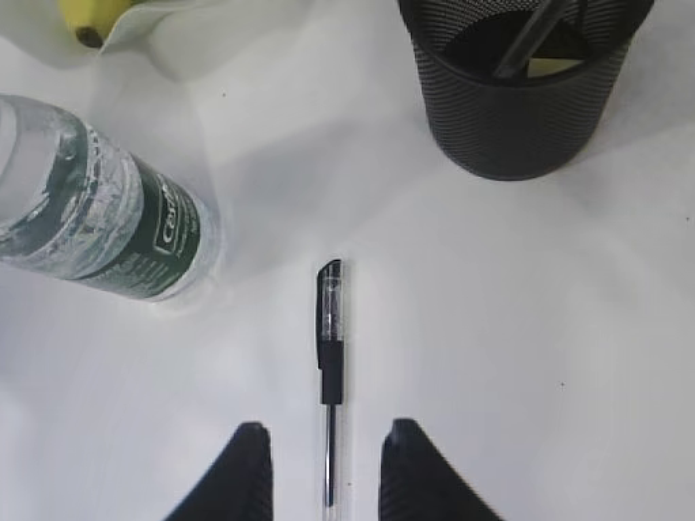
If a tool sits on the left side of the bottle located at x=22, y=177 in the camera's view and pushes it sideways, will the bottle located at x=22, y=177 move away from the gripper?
No.

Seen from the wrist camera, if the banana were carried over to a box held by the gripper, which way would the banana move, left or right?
Right.

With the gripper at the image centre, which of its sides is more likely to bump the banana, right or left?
Left.

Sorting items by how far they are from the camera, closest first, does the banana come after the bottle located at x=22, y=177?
Yes.

